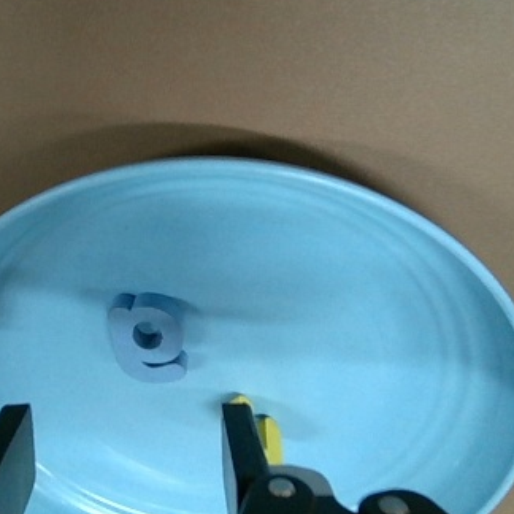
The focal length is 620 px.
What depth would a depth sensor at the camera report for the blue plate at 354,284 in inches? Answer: about 7.4 inches
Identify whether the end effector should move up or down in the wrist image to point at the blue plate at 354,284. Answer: up
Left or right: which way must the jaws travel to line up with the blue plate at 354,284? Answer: right
